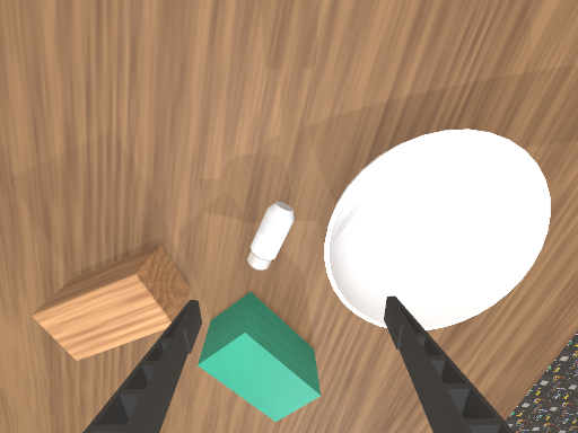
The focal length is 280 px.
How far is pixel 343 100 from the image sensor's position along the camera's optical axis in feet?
0.635

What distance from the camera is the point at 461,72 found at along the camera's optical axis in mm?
190

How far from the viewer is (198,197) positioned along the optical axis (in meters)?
0.216

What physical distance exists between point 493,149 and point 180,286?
243 mm

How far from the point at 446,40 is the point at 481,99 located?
0.158 ft

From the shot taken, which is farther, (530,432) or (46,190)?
(530,432)

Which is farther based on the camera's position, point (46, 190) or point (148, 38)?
point (46, 190)

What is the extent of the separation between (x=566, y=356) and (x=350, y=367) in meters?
2.024

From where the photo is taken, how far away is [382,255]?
23.7 centimetres

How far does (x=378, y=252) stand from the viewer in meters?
0.235

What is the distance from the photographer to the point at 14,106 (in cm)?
18.7

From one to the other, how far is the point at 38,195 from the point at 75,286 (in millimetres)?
73

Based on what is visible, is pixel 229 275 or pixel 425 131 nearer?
pixel 425 131

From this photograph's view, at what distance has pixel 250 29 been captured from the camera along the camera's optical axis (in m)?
0.176

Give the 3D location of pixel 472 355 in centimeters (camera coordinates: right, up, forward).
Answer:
(19.0, -14.4, 29.4)

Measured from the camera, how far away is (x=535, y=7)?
0.581ft

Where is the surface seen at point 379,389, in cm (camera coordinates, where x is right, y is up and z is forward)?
(9.9, -18.8, 30.8)
